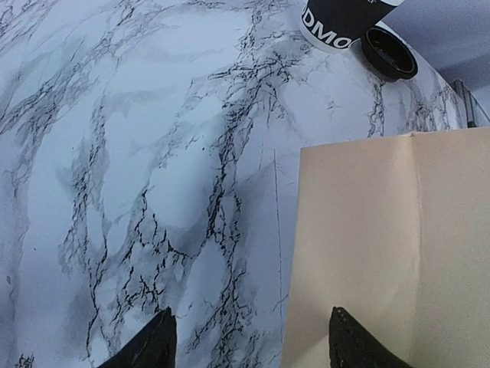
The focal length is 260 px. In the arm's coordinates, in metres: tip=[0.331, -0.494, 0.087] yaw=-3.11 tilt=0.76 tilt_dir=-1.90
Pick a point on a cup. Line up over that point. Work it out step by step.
Cup: pixel (332, 23)
Spot straight below the gripper: (217, 298)
Gap right in the image ≈ 0.097 m
Gap up in the image ≈ 0.236 m
Image right, in the arm's axes = (cos(yaw), sin(yaw)) = (cos(-3.11), sin(-3.11)) = (-1.000, -0.032)
Image up, in the arm's axes = (-sin(yaw), cos(yaw)) = (0.032, -1.000)
Move = gap right · image right + gap up · image up = 0.097 · (-1.000, -0.032) + 0.236 · (0.032, -1.000) = (-0.089, -0.239) m
Target = tip + move = (0.331, -0.494) + (-0.089, -0.239) = (0.242, -0.733) m
Distance to move = √((-0.089)² + (-0.239)²) = 0.255 m
Lined up already (within 0.02 m)? 0.255 ≥ 0.02, so no
